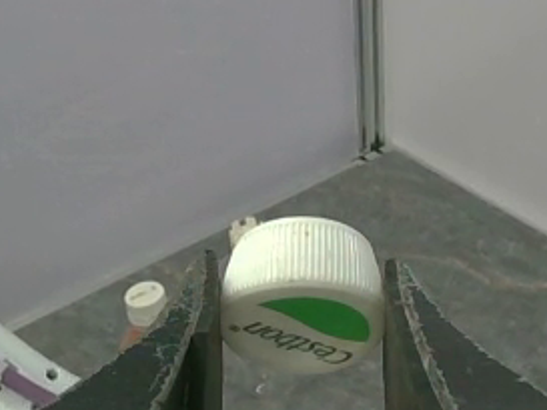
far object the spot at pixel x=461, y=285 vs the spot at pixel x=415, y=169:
the spot at pixel x=415, y=169
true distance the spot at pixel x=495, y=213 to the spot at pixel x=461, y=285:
0.149 meters
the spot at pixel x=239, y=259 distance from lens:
0.135 meters
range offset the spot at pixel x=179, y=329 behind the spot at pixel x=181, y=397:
0.022 meters
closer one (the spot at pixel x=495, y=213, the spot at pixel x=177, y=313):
the spot at pixel x=177, y=313
